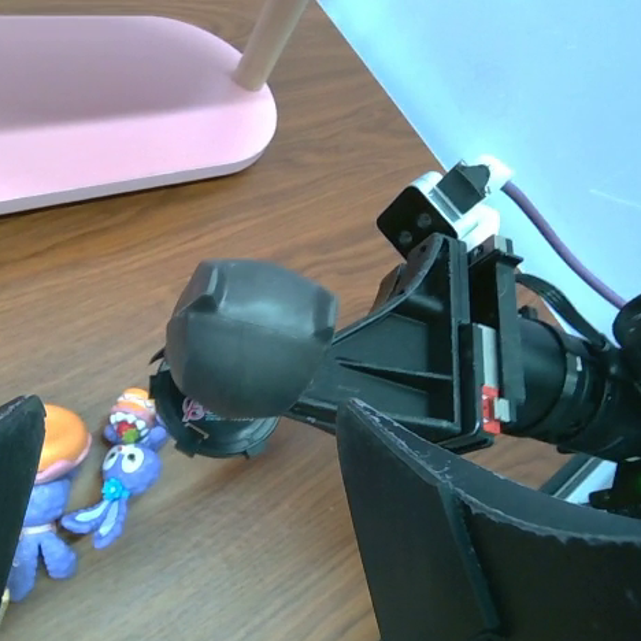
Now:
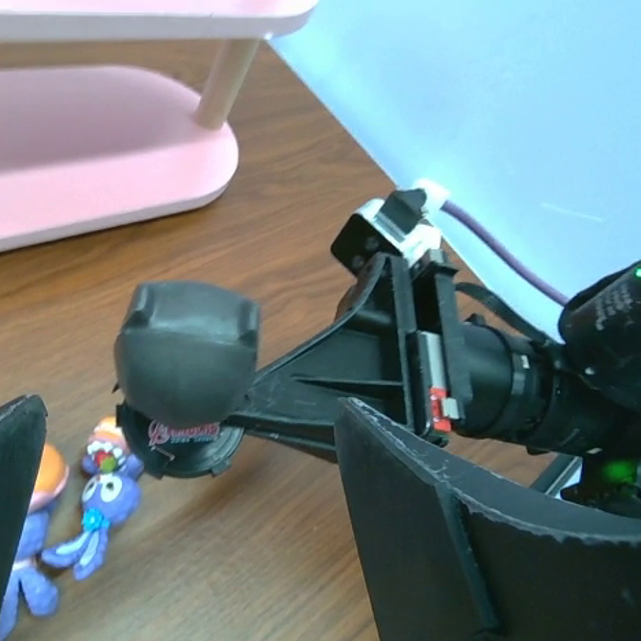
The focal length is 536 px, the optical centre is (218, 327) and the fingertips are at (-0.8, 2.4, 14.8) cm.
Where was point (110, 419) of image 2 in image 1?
[137, 391]
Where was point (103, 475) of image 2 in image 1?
[125, 446]
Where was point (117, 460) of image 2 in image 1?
[139, 432]
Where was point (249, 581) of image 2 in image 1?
[263, 557]
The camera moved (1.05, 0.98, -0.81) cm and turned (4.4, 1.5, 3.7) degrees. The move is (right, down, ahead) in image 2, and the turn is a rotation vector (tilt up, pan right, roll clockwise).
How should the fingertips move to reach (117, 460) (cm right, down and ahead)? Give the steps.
Same point in image 1: (139, 432)
Lens distortion: small
With the camera's turn undone = (139, 432) rotated by (-4.4, -1.5, -3.7) degrees = (131, 481)
Parallax in y = 481 - 460 = 21 px
Pixels from centre = 481 - 327 = 154 px
Depth = (focal length · move down - pixels from centre · move ahead) / parallax = (536 · 0.98 - 154 · (-0.81)) / 21 = (525.28 - (-124.74)) / 21 = 650.02 / 21 = 31.0 cm
Right of the camera = (x - centre x) · depth / focal length = (117 - 218) · 31.0 / 536 = -5.8 cm
Down from the camera = (y - centre y) · depth / focal length = (460 - 327) · 31.0 / 536 = 7.7 cm
Offset = (right, down, depth) - fingertips = (-5.8, 7.7, 31.0) - (-0.8, 2.4, 14.8) = (-5.0, 5.3, 16.2) cm
Between the fingers? no
